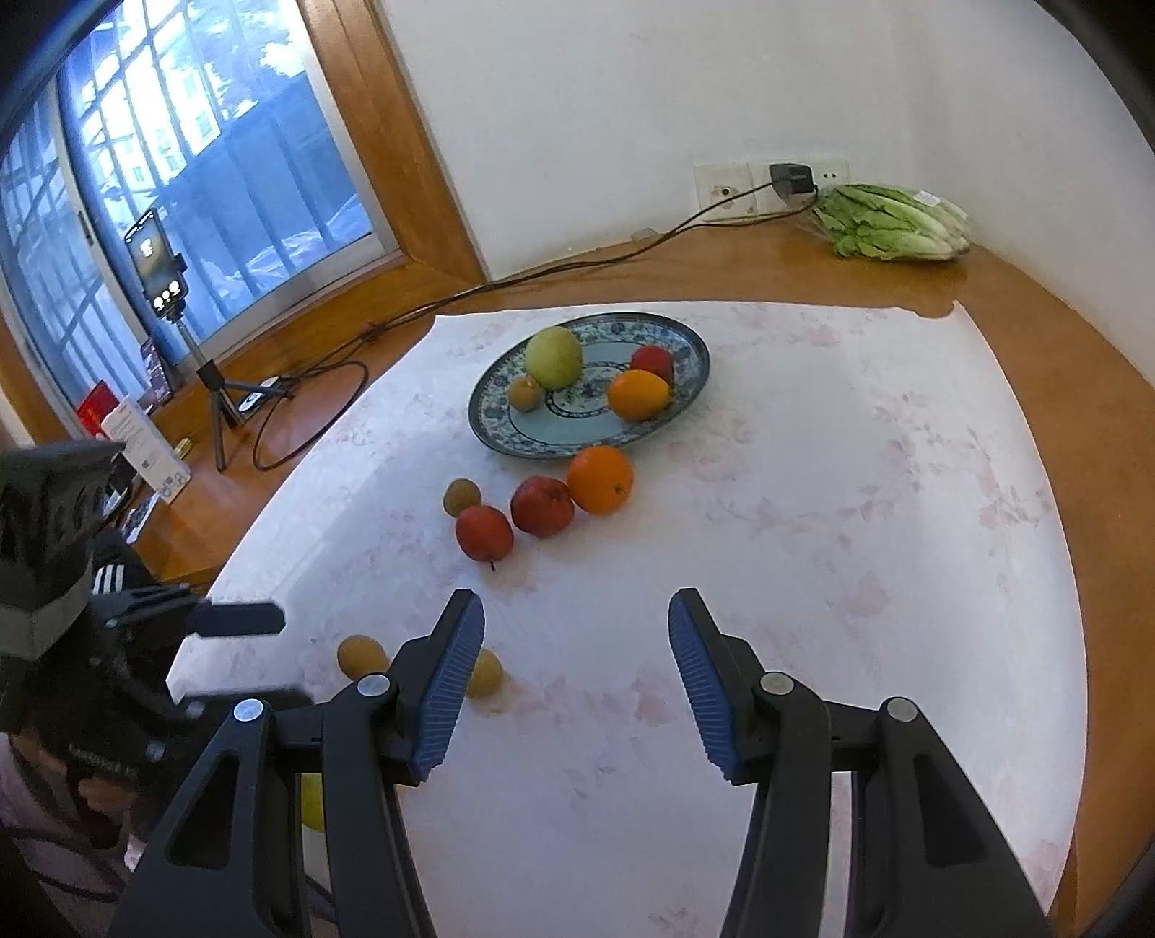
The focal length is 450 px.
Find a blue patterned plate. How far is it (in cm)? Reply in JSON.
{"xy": [506, 434], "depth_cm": 30.2}
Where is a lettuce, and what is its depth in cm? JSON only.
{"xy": [896, 231], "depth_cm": 35.3}
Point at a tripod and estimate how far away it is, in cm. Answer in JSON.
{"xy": [212, 377], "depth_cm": 46.8}
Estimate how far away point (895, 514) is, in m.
0.18
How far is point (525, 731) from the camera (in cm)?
17.1
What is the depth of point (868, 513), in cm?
19.1
